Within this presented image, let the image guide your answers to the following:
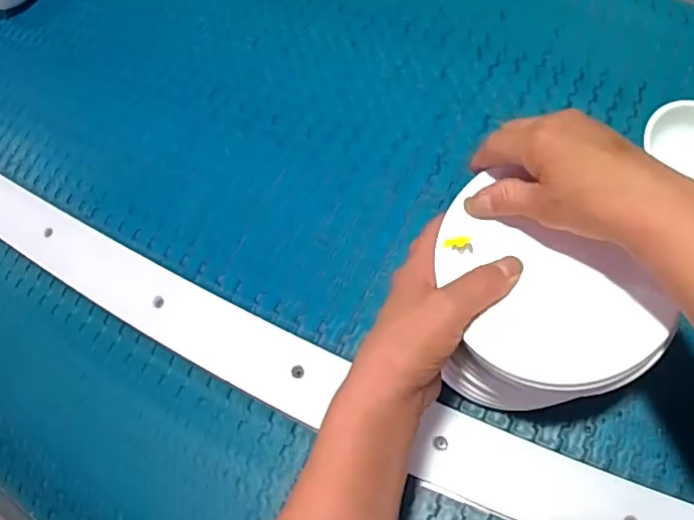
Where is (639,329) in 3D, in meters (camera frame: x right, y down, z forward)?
(0.164, 0.040, 0.321)

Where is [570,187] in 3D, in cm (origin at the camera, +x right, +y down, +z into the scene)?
(11.7, -3.9, 31.1)

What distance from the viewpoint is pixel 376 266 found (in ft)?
1.620

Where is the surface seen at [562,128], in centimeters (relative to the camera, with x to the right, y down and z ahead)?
(11.6, -7.2, 32.0)

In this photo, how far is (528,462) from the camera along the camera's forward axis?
0.411 m

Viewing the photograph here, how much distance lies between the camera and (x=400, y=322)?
336 mm

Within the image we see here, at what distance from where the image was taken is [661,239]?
277 millimetres

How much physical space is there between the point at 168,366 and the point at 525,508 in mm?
295

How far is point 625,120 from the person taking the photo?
51.6 centimetres

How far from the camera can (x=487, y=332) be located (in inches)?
13.68

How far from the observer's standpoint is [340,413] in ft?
1.074

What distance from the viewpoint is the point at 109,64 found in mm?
646

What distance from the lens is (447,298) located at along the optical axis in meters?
0.336
